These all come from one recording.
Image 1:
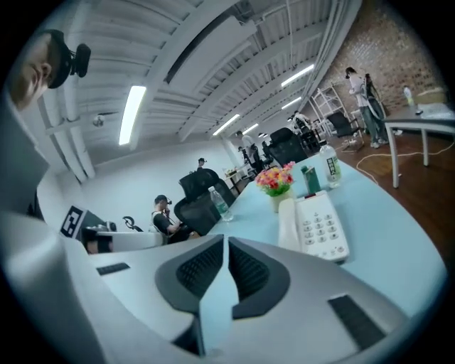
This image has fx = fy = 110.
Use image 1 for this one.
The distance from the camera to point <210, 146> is 4.3 metres.
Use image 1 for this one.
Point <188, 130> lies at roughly 3.1 metres from the camera.
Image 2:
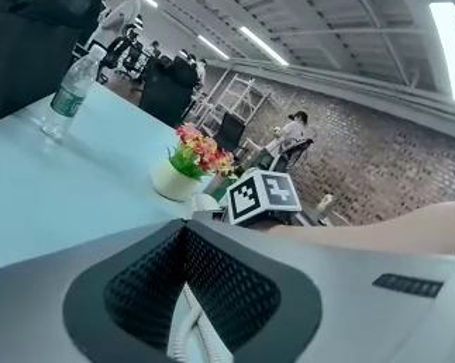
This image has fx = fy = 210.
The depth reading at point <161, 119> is 1.5 metres.
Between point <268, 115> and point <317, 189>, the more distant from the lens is point <268, 115>.
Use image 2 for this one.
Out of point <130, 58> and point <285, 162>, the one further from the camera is point <130, 58>.
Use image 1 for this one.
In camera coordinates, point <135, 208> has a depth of 2.0 metres.
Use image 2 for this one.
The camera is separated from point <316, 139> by 3.6 metres.
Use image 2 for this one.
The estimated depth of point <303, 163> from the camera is 3.6 metres.
